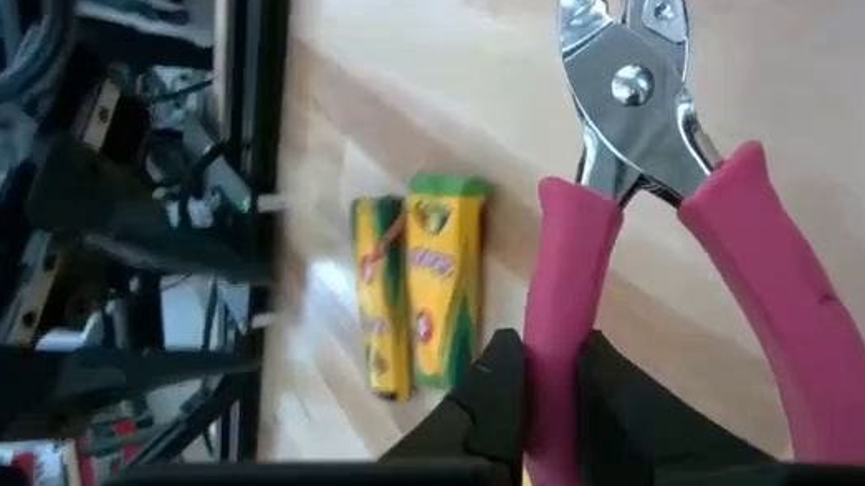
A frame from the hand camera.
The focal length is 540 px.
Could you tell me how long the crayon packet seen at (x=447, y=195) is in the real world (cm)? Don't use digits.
Nine centimetres.
